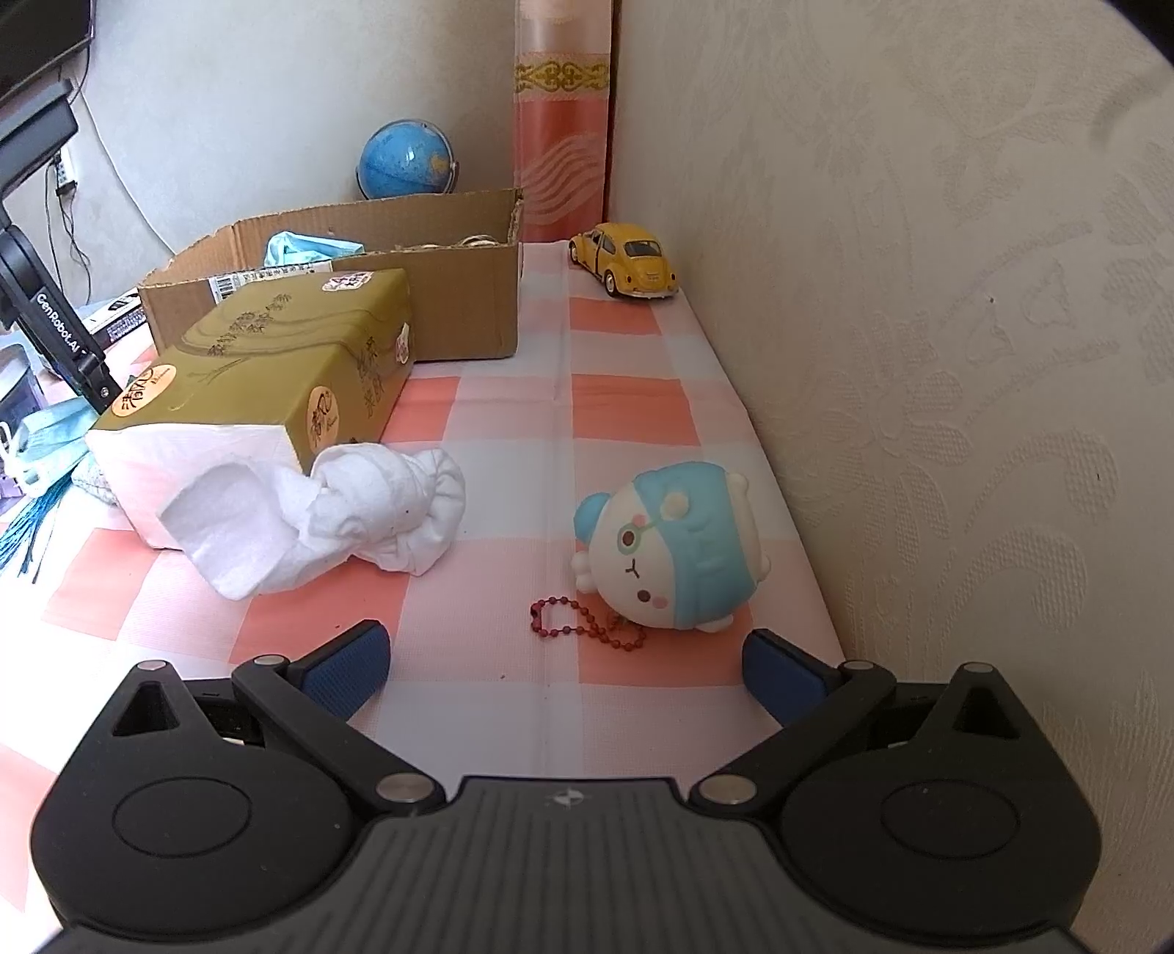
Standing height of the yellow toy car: 4.0 centimetres.
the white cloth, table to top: 5.6 centimetres.
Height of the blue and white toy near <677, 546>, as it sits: 4.6 centimetres.
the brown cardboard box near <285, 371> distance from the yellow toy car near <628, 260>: 25.8 centimetres.
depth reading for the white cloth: 12.5 centimetres.
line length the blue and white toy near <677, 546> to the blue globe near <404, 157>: 106.0 centimetres.
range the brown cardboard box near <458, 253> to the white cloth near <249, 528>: 17.0 centimetres.
